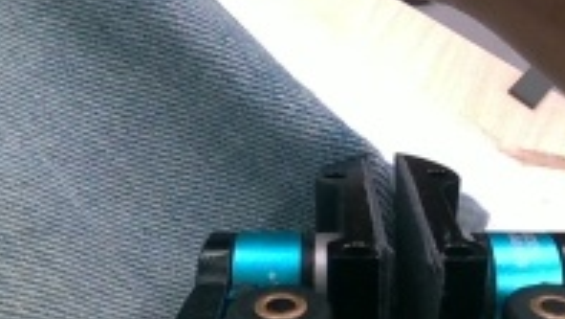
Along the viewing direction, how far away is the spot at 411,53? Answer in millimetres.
Approximately 387 mm.
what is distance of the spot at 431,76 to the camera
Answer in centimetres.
The spot at 431,76 sits about 37.5 cm away.
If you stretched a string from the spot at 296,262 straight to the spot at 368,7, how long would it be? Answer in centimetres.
They're about 35.0 cm apart.
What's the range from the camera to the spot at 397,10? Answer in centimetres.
Roughly 42.4 cm.
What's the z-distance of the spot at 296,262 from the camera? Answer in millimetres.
About 84 mm from the camera.
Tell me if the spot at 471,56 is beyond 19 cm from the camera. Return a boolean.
true
